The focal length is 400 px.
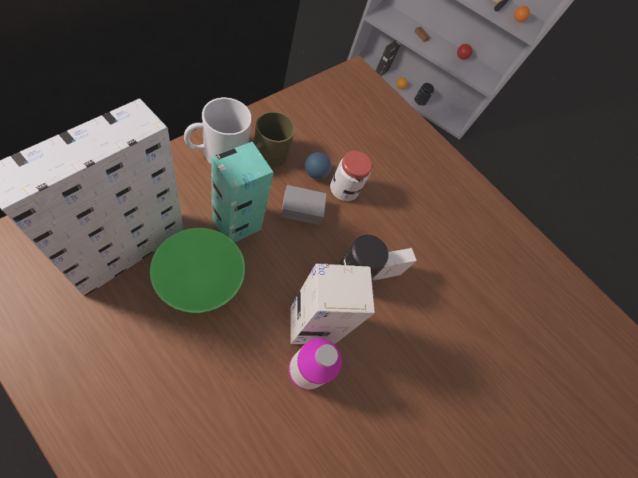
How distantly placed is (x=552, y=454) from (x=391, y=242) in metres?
0.48

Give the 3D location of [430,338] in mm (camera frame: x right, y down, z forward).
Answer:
(214, 193, 766)

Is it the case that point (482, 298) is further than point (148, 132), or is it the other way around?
point (482, 298)

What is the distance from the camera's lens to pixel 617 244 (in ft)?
7.01

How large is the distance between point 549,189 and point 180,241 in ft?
7.09

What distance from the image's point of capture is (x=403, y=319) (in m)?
0.77

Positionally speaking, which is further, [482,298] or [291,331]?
[482,298]

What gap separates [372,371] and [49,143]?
23.22 inches

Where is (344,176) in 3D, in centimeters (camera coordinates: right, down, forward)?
(5.0, -12.4, 79.1)

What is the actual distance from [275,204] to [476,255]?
45.4 cm

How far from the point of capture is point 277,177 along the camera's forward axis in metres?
0.85

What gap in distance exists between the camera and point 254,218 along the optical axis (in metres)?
0.72

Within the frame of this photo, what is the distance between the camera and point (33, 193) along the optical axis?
0.42 meters

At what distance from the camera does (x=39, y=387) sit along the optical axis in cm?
59.0

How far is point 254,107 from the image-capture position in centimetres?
91.9

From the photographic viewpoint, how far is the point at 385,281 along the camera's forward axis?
0.80m

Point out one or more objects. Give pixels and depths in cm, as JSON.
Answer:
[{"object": "mug", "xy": [223, 121], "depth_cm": 82.4}, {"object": "jar", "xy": [351, 175], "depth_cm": 78.0}, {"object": "box", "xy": [396, 264], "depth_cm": 73.2}, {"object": "block", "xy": [303, 205], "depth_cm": 79.3}]

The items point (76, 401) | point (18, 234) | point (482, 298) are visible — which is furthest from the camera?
point (482, 298)
